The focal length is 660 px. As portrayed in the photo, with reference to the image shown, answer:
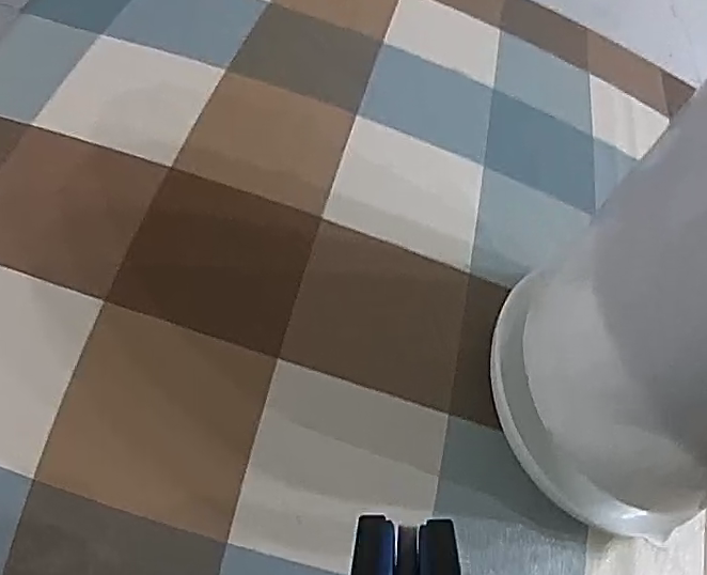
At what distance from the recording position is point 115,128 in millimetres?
252

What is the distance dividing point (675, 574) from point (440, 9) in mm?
325

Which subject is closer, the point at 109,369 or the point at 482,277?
the point at 109,369

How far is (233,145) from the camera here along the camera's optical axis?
264mm

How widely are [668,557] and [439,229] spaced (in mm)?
165

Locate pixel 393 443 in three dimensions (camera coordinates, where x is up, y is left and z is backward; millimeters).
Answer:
(-52, -13, -218)

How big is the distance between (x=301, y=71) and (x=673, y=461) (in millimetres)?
232

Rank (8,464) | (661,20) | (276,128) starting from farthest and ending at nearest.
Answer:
1. (661,20)
2. (276,128)
3. (8,464)

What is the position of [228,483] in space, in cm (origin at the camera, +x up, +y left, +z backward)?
(-6.0, 3.9, -19.5)

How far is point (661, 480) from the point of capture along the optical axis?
0.176m

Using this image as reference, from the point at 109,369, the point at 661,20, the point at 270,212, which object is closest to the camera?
the point at 109,369

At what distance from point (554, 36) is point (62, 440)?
0.368 m

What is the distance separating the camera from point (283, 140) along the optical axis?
0.273 meters

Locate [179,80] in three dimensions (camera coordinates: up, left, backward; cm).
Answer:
(9.3, 7.7, -27.5)

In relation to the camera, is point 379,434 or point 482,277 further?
point 482,277

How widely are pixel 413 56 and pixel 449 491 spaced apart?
0.225m

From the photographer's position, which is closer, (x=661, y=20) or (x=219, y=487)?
(x=219, y=487)

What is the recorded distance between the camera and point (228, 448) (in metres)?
0.200

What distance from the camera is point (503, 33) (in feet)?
1.230

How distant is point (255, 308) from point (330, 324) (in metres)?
0.027

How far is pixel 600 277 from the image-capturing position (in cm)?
18.0

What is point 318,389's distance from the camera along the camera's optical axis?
0.220 metres

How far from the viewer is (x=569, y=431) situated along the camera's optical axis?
0.645ft
